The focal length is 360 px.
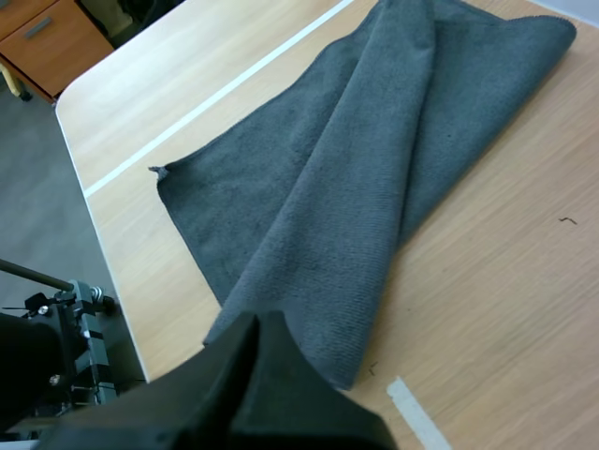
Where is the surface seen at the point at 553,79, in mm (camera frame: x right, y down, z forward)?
(193, -115, 277)

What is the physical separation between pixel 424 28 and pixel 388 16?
0.120ft

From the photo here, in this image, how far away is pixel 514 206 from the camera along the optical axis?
24.4 centimetres

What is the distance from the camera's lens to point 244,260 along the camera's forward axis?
11.14 inches

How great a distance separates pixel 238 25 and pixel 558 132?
1.195ft

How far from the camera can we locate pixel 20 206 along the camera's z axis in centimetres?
146.0

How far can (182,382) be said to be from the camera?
0.225 ft

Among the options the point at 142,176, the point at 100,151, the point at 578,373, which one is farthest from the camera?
the point at 100,151

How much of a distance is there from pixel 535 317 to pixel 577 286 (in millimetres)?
31

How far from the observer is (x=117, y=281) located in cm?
31.9

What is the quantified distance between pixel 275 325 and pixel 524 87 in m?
0.275

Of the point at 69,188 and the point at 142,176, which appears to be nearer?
the point at 142,176

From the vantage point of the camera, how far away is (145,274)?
313mm

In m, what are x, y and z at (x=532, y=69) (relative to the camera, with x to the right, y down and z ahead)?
(0.175, -0.121, 0.274)

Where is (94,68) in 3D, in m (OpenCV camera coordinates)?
(-0.290, -0.222, 0.500)

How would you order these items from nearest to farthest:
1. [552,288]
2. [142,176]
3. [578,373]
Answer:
[578,373] → [552,288] → [142,176]

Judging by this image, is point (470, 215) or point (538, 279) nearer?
point (538, 279)

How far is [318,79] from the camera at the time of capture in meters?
0.346

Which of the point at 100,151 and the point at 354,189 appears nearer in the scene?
the point at 354,189

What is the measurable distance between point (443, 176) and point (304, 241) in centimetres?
11.1

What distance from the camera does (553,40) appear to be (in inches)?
10.66

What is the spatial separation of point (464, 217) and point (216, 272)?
18.9 cm

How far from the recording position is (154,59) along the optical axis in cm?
46.0
